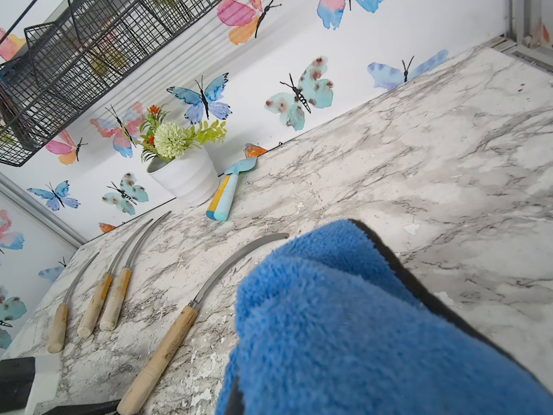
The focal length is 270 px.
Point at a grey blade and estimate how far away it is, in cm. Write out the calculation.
Location: (165, 215)
Endpoints: (124, 266), (162, 215)
Apparent size = √((162 − 124)² + (266 − 215)²) = 64 px
True size ≈ 14.0 cm
Depth = focal length × true size ÷ apparent size = 270 × 14.0 ÷ 64 = 59.1 cm
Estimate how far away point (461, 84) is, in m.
0.410
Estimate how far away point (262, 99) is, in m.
0.580
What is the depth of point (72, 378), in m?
0.428
